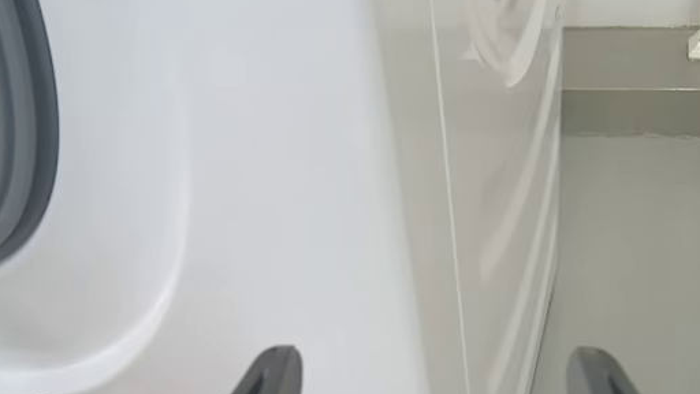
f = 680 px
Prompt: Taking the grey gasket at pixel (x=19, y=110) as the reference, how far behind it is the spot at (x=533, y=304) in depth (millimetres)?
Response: 236 mm, approximately.

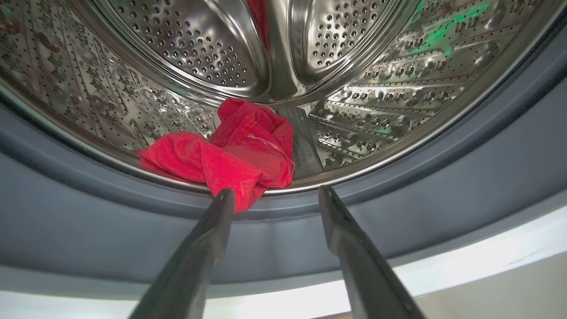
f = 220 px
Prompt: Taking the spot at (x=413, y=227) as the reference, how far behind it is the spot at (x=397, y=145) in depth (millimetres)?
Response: 37 mm, approximately.

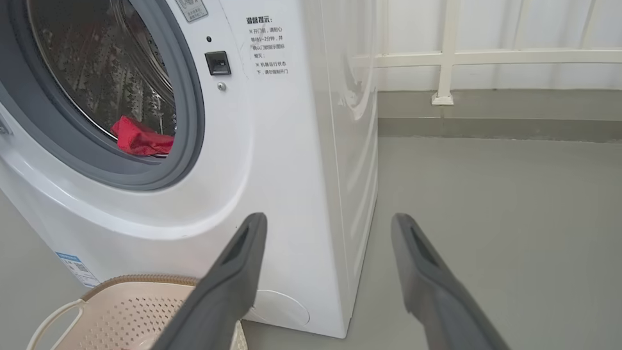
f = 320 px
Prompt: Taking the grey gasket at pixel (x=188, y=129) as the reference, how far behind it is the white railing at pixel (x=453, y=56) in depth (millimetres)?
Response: 570 mm, approximately.

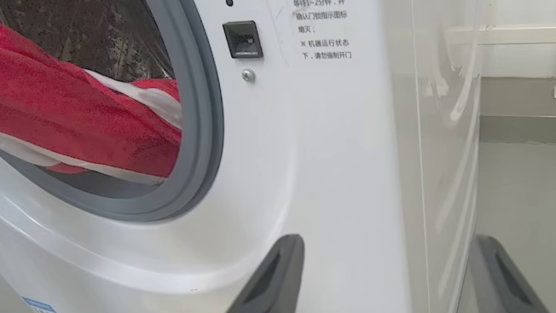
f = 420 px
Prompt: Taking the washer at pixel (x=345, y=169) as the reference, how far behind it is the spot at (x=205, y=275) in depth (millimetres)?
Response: 161 mm, approximately.

